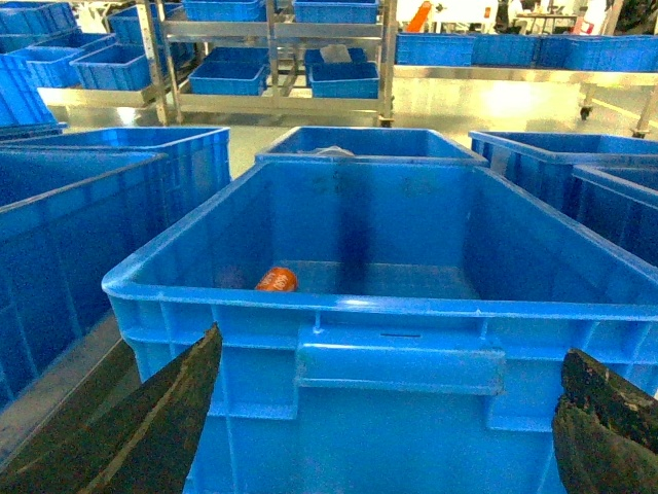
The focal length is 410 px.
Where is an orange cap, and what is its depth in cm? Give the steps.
Location: (275, 279)
Edges: (262, 278), (296, 279)
Apparent size = sqrt((296 - 262)**2 + (279 - 278)**2) = 34 px
Physical size ~ 4.3 cm
Distance = focal length * physical size / apparent size = 410 * 4.3 / 34 = 51.9 cm
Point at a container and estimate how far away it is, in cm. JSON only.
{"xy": [402, 360], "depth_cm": 20.1}
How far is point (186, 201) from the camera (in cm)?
77.1
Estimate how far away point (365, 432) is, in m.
0.23
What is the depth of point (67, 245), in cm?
41.1
